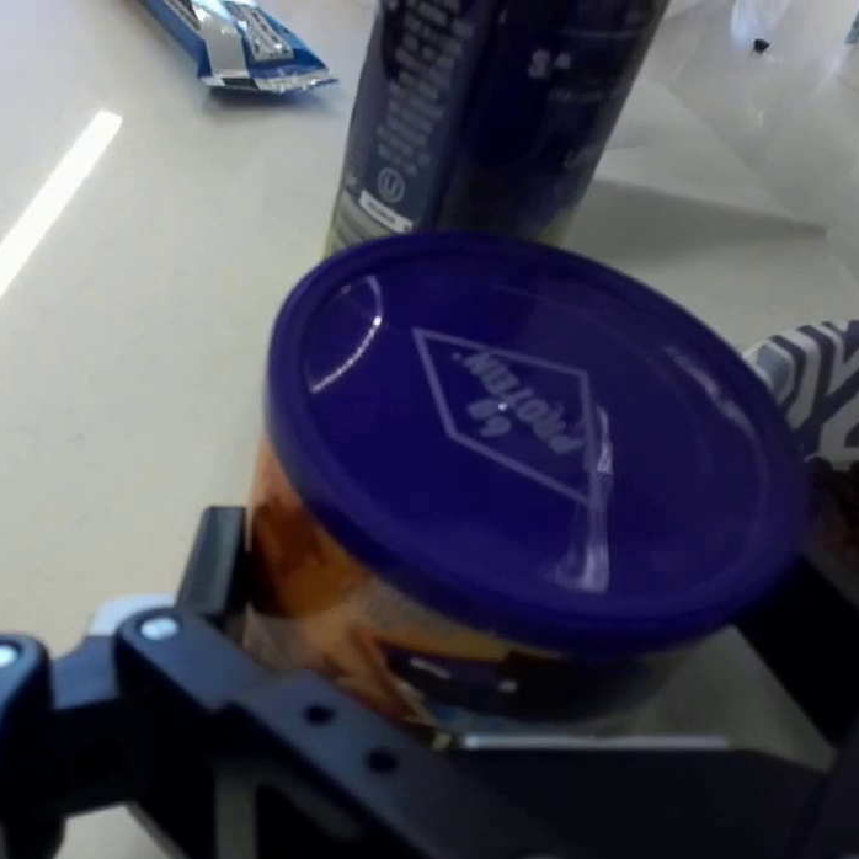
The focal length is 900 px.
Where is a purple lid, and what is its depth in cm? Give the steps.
Pixel: (533, 438)
Edge pixels: (275, 327), (789, 560)
Size in pixels = √((789 - 275)² + (560 - 327)²) = 564 px
Real size ≈ 7.8 cm
Depth = focal length · real size / size in pixels = 900 · 7.8 / 564 = 12.4 cm
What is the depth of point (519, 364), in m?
0.141
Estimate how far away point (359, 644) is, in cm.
12.4
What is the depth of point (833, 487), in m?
0.230
